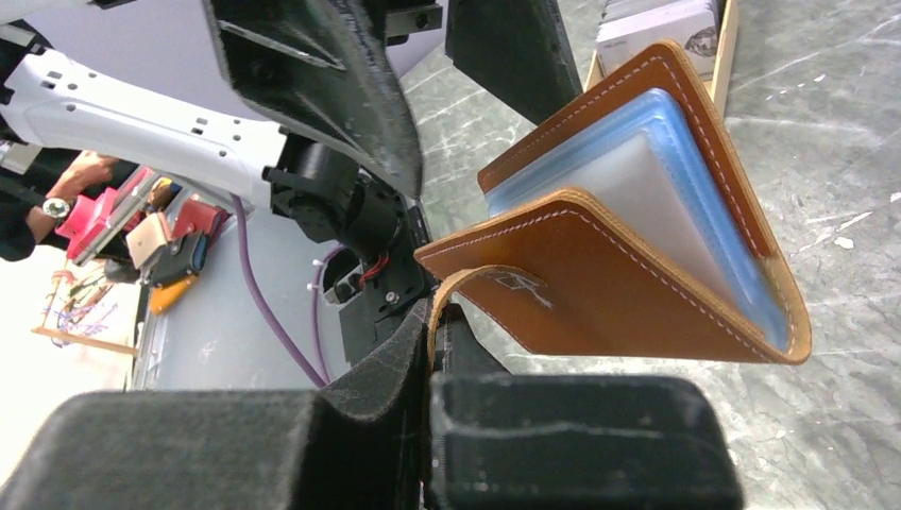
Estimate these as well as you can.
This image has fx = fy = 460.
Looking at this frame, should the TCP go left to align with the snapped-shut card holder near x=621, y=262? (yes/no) No
